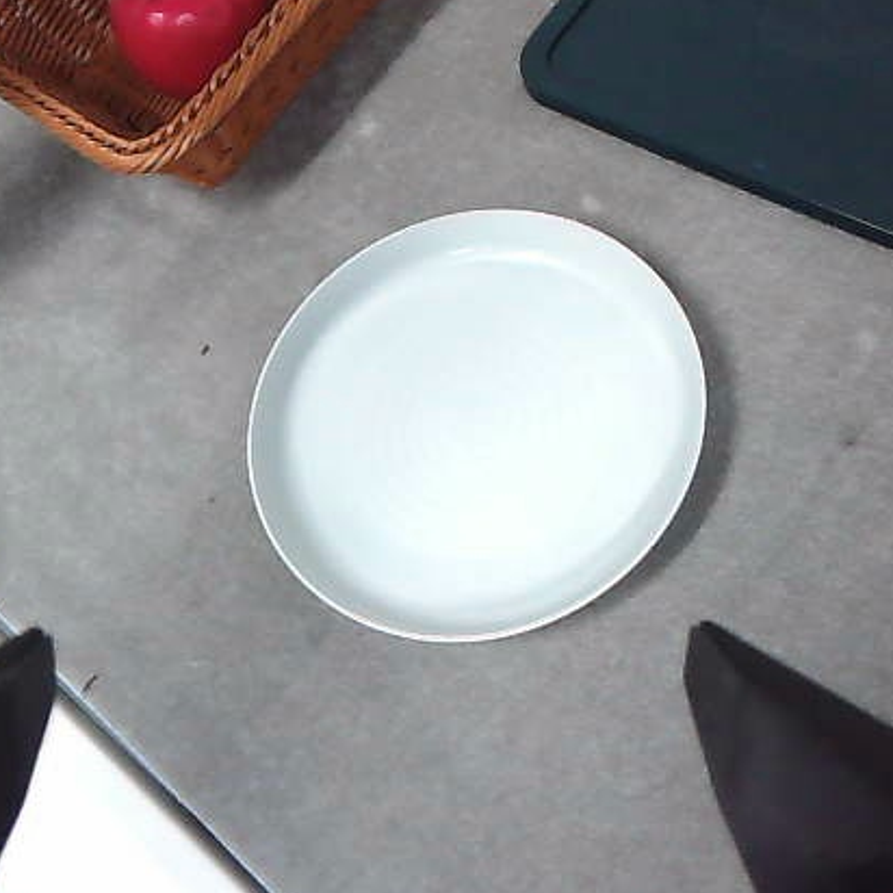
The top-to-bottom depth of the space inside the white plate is 12 millimeters.
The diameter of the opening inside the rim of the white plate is 174 millimeters.
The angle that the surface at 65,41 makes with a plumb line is 26°.
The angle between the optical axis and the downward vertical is 26°.
